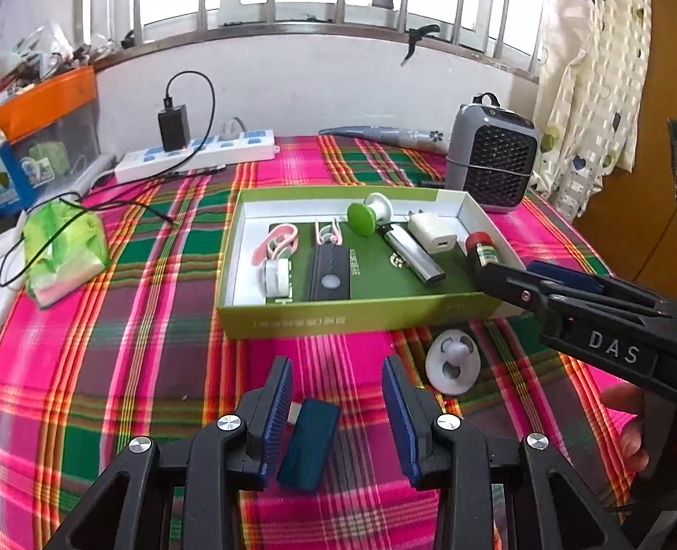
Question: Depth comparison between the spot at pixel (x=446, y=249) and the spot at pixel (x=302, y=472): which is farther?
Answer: spot at pixel (x=446, y=249)

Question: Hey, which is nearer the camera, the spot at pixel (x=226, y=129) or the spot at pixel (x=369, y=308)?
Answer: spot at pixel (x=369, y=308)

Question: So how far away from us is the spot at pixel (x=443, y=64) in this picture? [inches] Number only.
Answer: 21.4

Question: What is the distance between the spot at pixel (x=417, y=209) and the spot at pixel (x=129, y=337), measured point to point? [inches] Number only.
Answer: 11.6

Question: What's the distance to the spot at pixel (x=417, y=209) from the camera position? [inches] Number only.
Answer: 12.2

